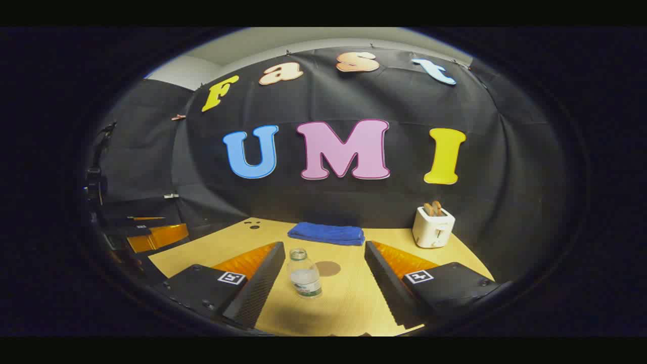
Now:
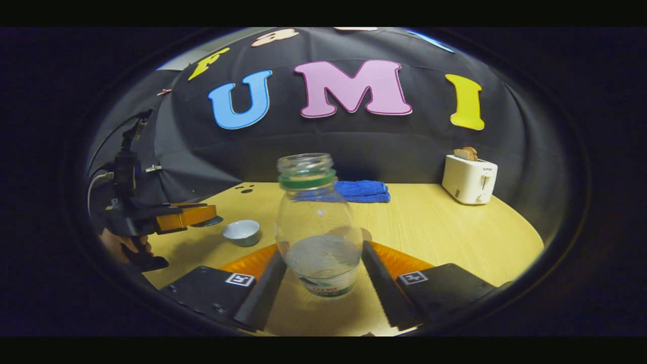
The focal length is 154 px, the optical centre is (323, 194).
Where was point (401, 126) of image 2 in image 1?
[380, 186]
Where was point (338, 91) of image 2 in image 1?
[331, 157]
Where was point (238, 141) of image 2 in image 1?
[249, 187]
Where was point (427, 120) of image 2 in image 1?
[403, 180]
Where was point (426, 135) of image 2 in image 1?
[403, 191]
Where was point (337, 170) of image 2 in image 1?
[328, 215]
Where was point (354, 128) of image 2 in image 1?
[342, 188]
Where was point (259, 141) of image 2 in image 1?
[266, 189]
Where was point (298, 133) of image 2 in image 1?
[298, 188]
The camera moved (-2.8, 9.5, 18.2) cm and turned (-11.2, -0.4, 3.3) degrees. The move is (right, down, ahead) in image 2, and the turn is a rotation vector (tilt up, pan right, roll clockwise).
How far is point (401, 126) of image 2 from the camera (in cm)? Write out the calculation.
Match in image 1: (380, 186)
Lens distortion: too large to triangulate
Depth by eye ≈ 43.4 cm
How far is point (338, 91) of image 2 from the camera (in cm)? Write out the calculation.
Match in image 1: (331, 157)
Lens distortion: too large to triangulate
Depth by eye ≈ 38.8 cm
